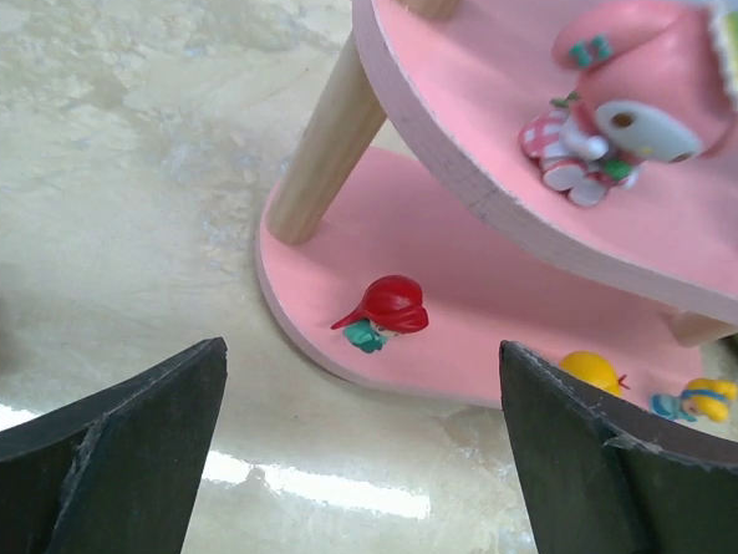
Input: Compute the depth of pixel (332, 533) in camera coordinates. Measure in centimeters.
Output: About 26.1 cm
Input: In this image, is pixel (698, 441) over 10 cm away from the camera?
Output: No
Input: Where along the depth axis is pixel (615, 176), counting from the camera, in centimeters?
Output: About 13.5 cm
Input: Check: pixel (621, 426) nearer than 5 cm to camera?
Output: No
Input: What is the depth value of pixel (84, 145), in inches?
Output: About 11.7 in
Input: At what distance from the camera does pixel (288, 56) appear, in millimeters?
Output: About 405 mm
